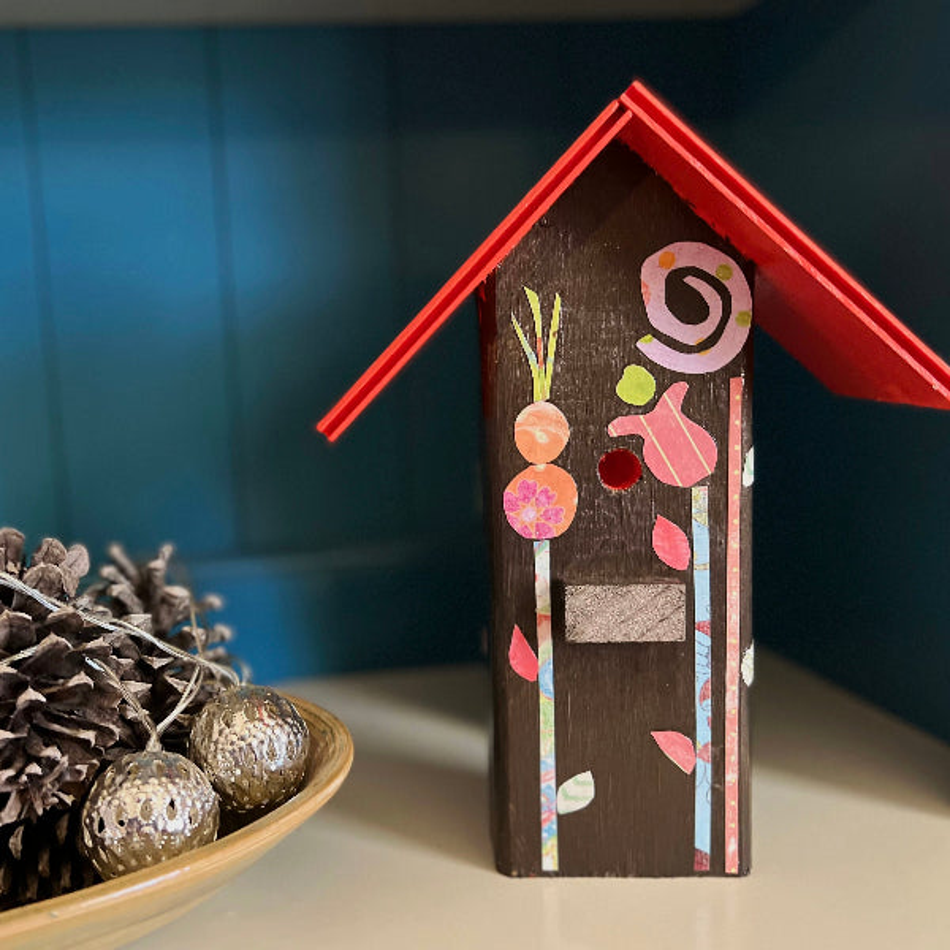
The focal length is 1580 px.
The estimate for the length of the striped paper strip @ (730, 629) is 14.9 cm.
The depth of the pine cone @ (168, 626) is 53.5 cm.
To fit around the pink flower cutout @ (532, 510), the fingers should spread 1.9 cm.
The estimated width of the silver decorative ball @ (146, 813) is 3.9 cm.
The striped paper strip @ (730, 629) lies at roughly 48.3 cm from the camera.
